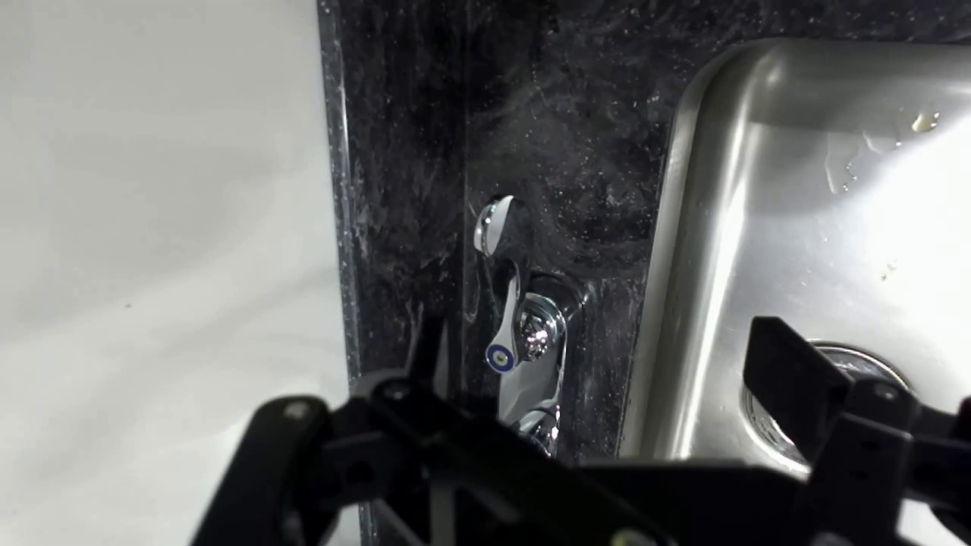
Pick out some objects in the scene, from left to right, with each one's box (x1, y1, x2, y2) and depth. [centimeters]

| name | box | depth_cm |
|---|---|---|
| chrome faucet | [473, 196, 583, 457] | 31.4 |
| stainless steel sink | [621, 40, 971, 475] | 37.7 |

